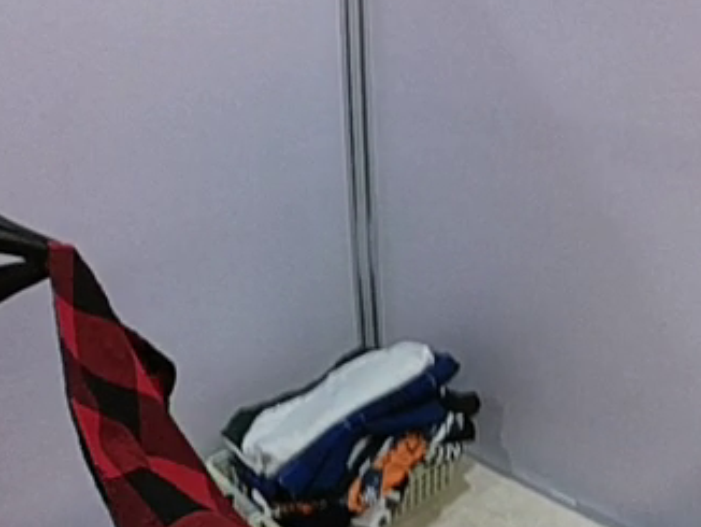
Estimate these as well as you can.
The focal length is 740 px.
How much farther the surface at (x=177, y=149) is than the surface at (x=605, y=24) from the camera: 7.8 inches.
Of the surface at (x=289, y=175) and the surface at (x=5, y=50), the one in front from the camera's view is the surface at (x=5, y=50).
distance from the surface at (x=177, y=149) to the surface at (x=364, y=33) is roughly 12.7 inches
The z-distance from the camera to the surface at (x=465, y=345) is 41.0 inches.
